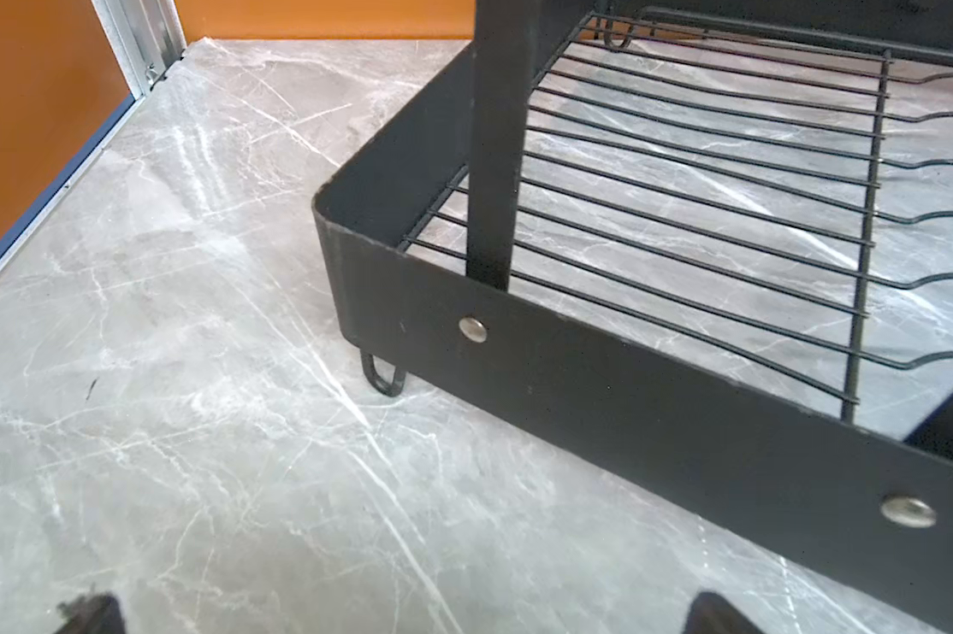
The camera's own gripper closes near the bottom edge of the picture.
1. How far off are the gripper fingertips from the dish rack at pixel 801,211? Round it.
From the end effector fingertips to the dish rack at pixel 801,211 it is 10 in.
